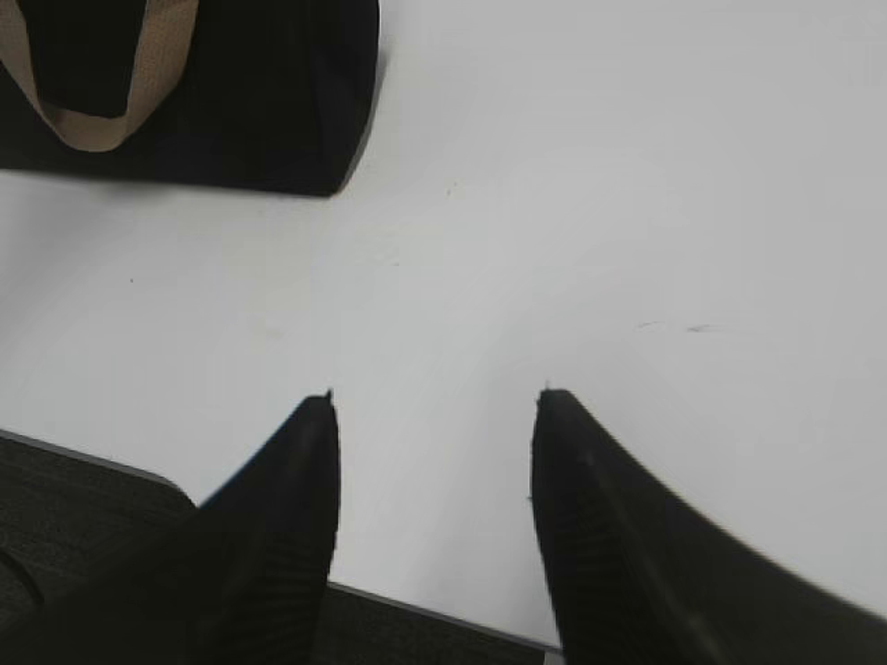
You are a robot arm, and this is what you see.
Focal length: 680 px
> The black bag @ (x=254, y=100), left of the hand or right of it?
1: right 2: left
2
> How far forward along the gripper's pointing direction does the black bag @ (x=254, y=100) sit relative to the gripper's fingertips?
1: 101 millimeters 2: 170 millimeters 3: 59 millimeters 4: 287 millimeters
4
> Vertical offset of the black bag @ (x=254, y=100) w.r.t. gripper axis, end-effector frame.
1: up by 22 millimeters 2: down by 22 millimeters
1
